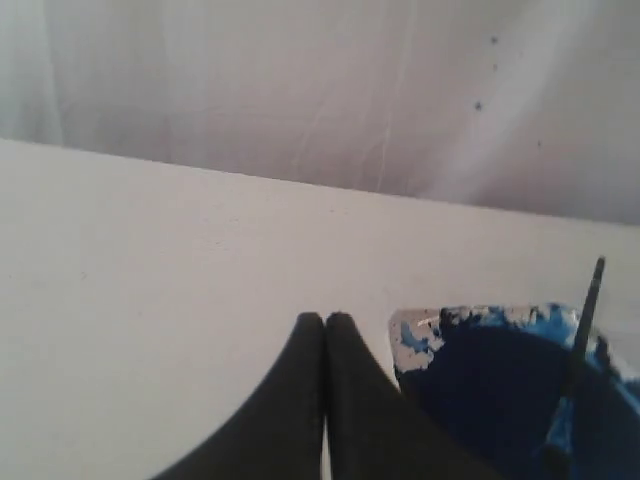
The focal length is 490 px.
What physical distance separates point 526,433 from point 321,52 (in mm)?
572

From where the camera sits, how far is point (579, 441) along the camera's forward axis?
408 mm

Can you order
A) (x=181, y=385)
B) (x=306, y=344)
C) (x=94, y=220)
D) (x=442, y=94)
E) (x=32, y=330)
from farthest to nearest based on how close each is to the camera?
(x=442, y=94) → (x=94, y=220) → (x=32, y=330) → (x=181, y=385) → (x=306, y=344)

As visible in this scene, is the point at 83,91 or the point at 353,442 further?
the point at 83,91

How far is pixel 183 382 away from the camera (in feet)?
1.397

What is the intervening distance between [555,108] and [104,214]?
67.3 cm

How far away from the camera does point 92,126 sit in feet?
2.804

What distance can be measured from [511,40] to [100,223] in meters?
0.621

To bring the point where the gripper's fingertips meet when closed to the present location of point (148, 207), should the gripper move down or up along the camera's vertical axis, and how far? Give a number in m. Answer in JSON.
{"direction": "up", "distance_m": 0.046}

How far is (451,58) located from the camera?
0.737m

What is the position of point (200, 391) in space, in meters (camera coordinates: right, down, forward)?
(-0.100, 0.147, 0.419)

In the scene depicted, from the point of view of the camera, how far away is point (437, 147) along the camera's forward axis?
0.810m

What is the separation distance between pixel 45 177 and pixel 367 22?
51.9 centimetres

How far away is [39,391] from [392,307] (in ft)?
1.114

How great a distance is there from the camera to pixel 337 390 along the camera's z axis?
0.086 m

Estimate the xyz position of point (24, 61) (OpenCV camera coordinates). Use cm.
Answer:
(-48.2, -25.6, 81.4)

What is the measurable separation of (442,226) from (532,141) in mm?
224

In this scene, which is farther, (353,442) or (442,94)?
(442,94)

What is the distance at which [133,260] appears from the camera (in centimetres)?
56.9

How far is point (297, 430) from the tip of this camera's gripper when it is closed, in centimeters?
5.0

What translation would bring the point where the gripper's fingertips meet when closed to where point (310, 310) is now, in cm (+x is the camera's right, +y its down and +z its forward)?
(-1.1, 6.6, 40.3)

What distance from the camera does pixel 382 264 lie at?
612 millimetres

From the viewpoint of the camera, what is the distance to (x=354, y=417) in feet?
0.244

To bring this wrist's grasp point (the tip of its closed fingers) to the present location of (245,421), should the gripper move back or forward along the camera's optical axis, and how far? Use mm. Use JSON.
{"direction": "back", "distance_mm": 47}

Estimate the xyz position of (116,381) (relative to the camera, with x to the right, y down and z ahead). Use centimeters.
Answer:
(-17.1, 13.8, 41.9)

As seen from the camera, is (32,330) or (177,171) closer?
(32,330)

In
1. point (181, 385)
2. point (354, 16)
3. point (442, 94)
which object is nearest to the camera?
point (181, 385)
